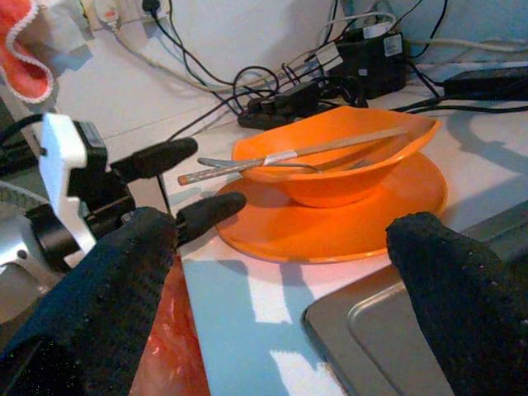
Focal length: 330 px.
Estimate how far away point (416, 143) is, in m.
0.25
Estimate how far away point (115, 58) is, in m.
0.67
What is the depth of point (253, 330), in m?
0.21
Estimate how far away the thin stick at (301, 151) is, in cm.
30.4
